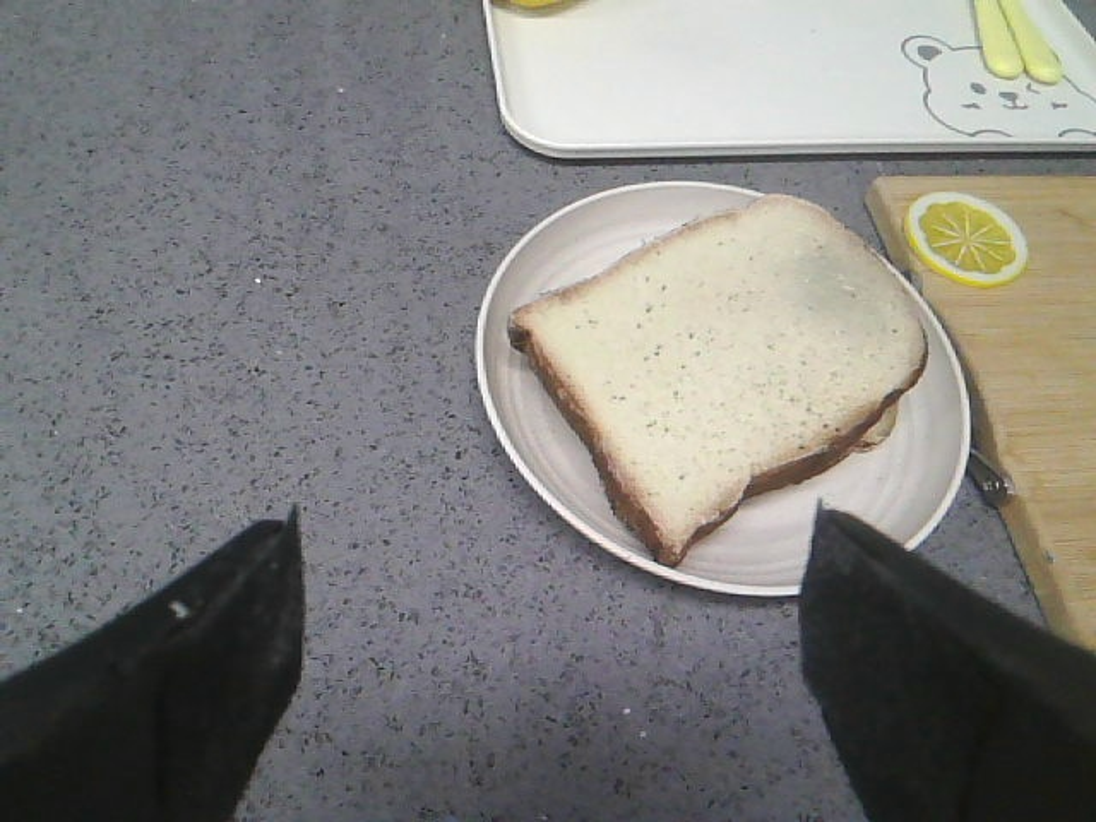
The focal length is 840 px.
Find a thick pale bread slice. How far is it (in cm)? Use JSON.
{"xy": [732, 358], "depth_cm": 31.5}
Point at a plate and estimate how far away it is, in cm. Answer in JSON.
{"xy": [899, 487], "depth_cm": 33.7}
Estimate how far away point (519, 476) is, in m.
0.33
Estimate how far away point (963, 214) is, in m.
0.41
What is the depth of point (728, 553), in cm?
31.3
